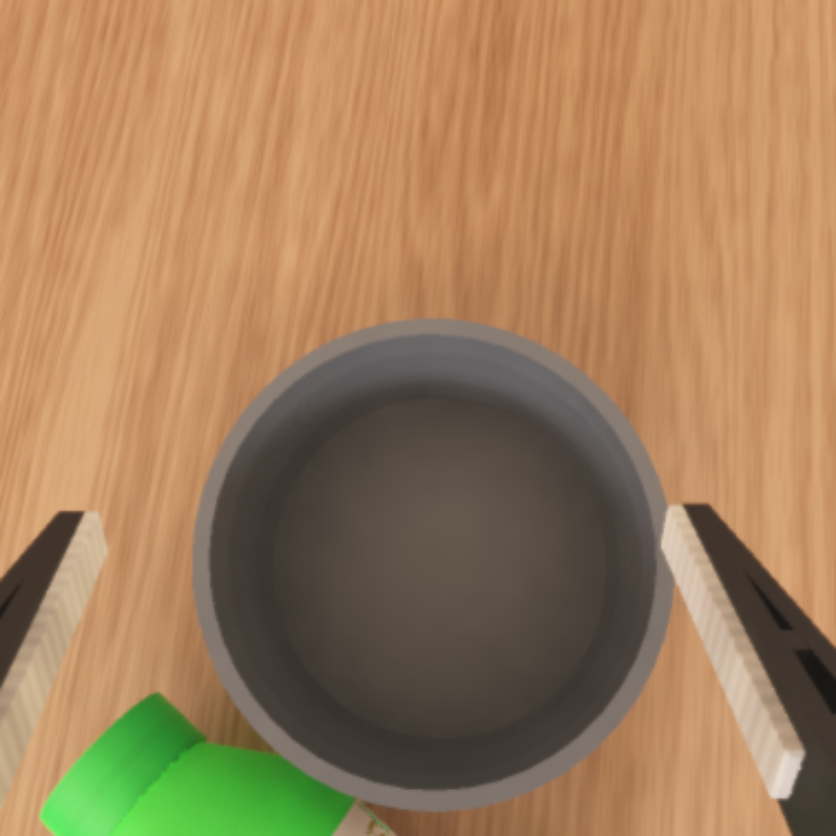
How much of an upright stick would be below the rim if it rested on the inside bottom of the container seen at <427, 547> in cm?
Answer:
Approx. 4.9 cm
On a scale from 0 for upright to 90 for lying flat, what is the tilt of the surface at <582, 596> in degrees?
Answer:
Approx. 90 degrees
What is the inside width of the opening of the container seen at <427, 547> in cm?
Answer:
Approx. 7.8 cm
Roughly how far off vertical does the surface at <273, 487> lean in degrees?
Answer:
Approx. 1 degree
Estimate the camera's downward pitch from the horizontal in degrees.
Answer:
Approx. 78 degrees
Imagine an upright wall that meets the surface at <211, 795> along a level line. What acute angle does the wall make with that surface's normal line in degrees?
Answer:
Approx. 52 degrees
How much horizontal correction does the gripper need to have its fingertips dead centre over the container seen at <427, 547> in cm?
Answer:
Approx. 0.6 cm
